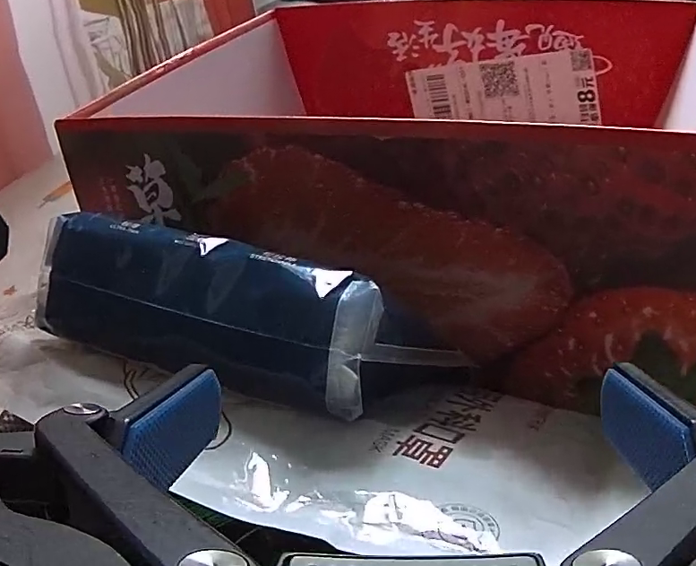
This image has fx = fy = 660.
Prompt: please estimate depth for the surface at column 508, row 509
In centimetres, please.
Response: 16.5 centimetres.

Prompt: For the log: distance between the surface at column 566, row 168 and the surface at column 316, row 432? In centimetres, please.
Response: 11.4 centimetres.

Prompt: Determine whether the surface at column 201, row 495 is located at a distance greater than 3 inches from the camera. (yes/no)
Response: Yes.

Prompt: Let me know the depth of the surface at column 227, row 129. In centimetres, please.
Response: 25.5 centimetres.

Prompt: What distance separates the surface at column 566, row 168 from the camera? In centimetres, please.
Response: 20.6 centimetres.

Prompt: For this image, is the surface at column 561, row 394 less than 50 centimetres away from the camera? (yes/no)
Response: Yes.

